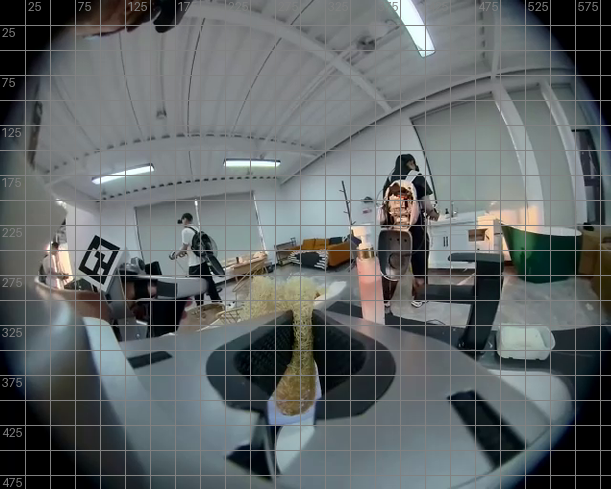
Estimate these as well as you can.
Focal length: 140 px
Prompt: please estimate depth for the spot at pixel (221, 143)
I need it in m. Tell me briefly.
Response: 1.99 metres, roughly.

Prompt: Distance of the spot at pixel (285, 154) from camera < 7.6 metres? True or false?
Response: True

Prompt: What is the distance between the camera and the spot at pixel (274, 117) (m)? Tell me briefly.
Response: Close to 1.94 metres.

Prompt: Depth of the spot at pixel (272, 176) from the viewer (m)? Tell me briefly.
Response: The depth is 4.47 metres.

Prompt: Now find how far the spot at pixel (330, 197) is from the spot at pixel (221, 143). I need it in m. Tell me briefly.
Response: approx 2.54 metres

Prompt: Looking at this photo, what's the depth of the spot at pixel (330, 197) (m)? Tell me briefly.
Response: About 3.38 metres from the camera.

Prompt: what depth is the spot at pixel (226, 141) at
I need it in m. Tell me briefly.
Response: Around 2.03 metres.

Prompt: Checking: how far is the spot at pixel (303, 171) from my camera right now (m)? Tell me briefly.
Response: 3.92 metres, roughly.

